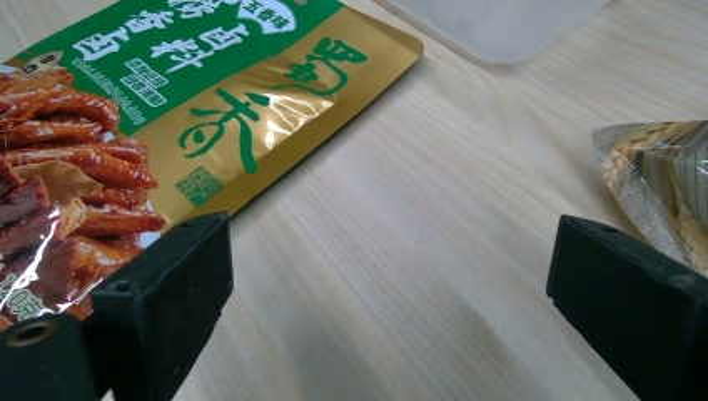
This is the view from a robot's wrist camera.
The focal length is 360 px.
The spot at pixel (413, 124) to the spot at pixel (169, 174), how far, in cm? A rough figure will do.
11

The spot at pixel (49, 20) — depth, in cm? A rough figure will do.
22

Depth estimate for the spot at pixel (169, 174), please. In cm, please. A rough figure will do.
14

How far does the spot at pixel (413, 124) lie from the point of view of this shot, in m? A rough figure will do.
0.17

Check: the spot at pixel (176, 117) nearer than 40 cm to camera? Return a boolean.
True

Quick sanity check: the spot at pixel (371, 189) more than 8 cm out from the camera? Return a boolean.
True

